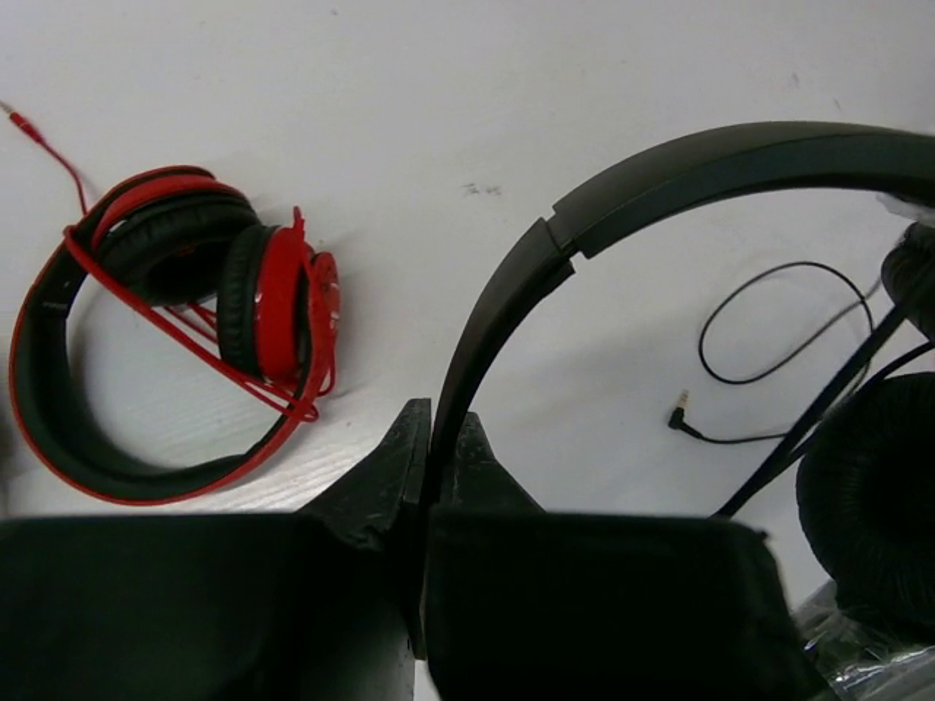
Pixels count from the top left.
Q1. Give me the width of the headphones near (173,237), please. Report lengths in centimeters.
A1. approx. 16.8 centimetres

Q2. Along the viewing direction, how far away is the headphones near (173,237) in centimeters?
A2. approx. 28.9 centimetres

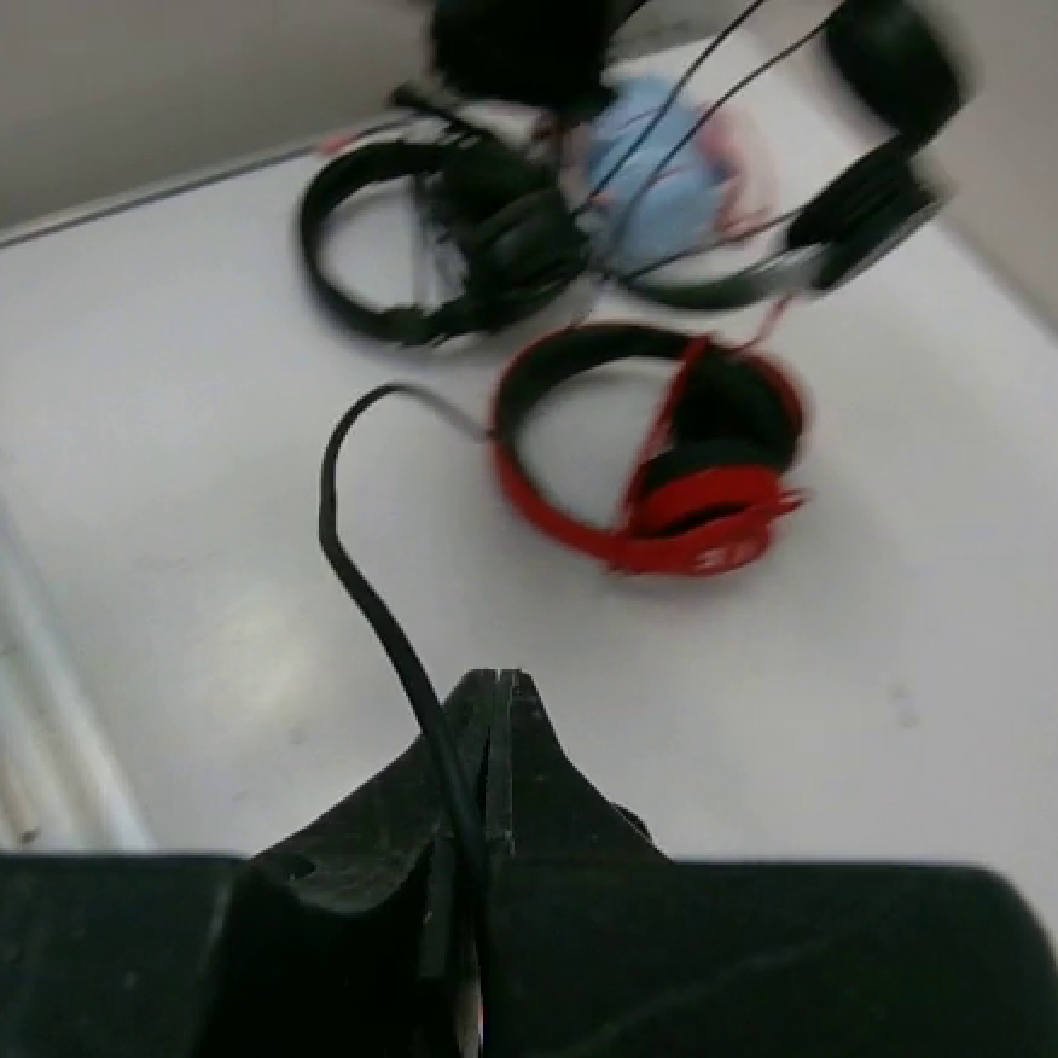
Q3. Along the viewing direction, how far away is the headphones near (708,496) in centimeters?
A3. approx. 49.9 centimetres

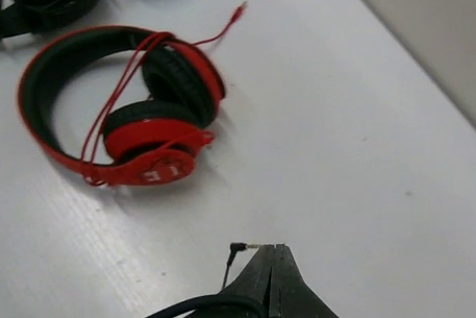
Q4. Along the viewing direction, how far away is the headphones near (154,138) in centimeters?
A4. approx. 33.8 centimetres

